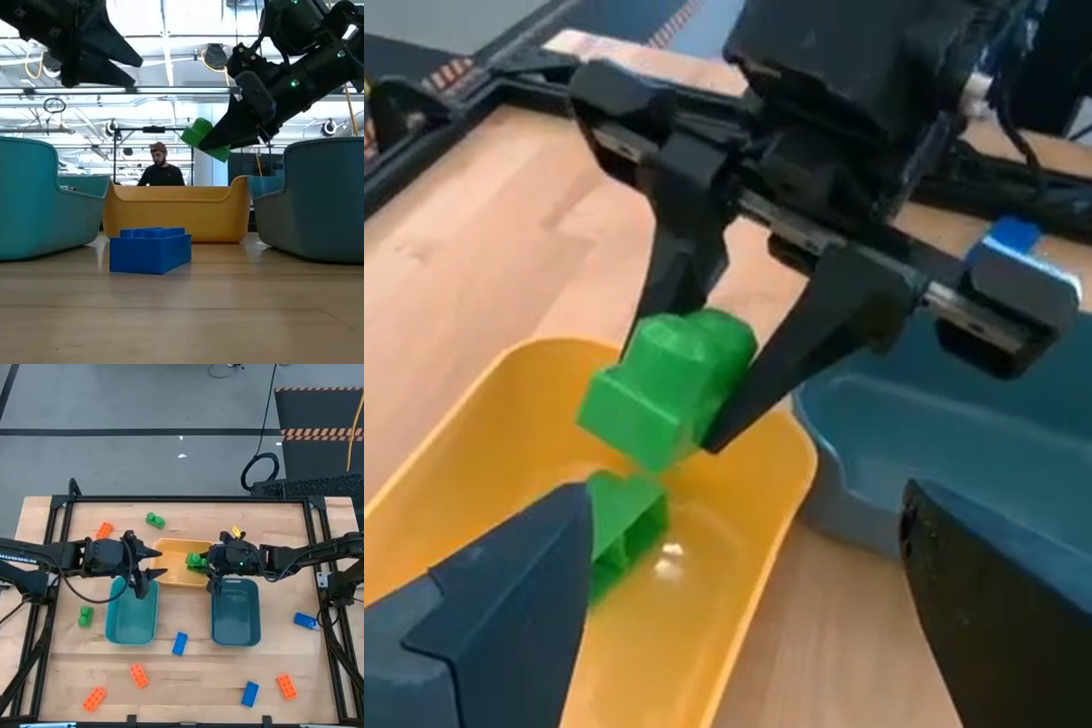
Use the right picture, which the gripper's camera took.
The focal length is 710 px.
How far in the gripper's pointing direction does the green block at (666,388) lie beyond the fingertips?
109mm
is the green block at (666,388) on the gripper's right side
No
